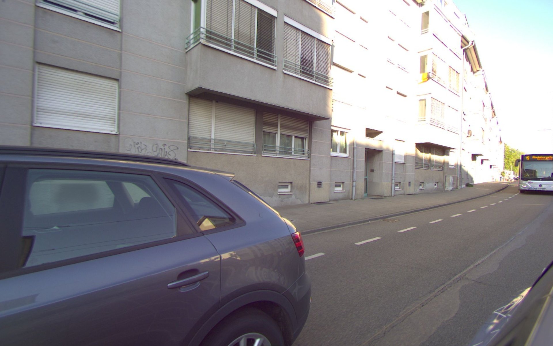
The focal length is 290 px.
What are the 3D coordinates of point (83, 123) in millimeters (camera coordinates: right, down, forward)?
(-4448, -1049, 6732)

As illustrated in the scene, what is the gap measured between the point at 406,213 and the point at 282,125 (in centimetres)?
545

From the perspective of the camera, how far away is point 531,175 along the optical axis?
69.4 ft

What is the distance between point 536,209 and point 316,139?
9.14 metres

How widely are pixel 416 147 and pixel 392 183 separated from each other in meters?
4.14

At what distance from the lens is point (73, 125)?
21.6ft

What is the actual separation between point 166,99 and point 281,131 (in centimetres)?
445

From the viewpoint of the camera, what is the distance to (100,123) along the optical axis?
696 centimetres

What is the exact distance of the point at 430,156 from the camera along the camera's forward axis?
66.2 ft

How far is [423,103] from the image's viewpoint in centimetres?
1847

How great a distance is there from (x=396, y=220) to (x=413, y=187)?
35.3 ft

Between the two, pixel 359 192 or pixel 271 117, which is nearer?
pixel 271 117

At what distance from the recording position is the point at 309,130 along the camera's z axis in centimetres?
1184

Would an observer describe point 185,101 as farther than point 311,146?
No

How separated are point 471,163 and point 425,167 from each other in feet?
46.7

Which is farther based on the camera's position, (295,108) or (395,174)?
(395,174)

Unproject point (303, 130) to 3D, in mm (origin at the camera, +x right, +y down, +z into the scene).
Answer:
(1241, -1525, 11651)

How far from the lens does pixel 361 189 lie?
46.8ft

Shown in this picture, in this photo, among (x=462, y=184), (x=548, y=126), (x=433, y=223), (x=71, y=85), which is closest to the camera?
(x=71, y=85)

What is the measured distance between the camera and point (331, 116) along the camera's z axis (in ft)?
36.7

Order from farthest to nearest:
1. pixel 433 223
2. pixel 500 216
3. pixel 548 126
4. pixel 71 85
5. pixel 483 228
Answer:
pixel 548 126 > pixel 500 216 > pixel 433 223 > pixel 483 228 > pixel 71 85

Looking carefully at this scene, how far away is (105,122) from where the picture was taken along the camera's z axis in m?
7.03

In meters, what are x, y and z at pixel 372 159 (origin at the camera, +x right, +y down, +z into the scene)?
(5.66, -0.56, 16.24)
